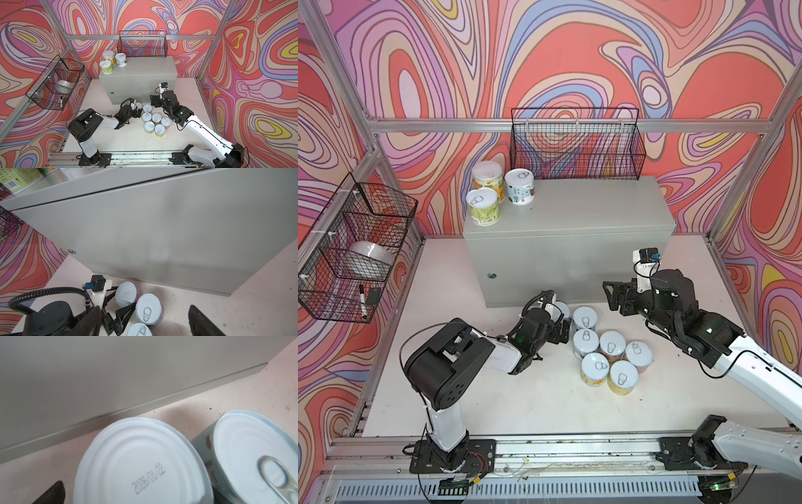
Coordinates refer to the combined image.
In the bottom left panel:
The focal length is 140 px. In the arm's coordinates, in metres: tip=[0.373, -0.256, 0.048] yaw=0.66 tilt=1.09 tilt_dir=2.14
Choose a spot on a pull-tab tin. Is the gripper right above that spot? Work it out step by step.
Pull-tab tin: pixel (264, 473)
Spot straight below the gripper: (129, 490)
Error right in the image ≈ 0.084 m
Error up in the image ≈ 0.007 m
Image right, in the arm's axes = (cos(yaw), sin(yaw)) = (cos(0.66), sin(0.66)) = (0.790, 0.613)
Image up, in the arm's axes = (-sin(yaw), cos(yaw)) = (-0.613, 0.790)
Move = error right × image right + error up × image up = 0.084 × (0.790, 0.613) + 0.007 × (-0.613, 0.790) = (0.062, 0.057) m
Target = tip + move = (0.373, -0.256) + (0.062, 0.057) = (0.435, -0.199) m
Length of the move = √(0.062² + 0.057²) = 0.084 m
Lined up (within 0.02 m)? 0.084 ≥ 0.02, so no
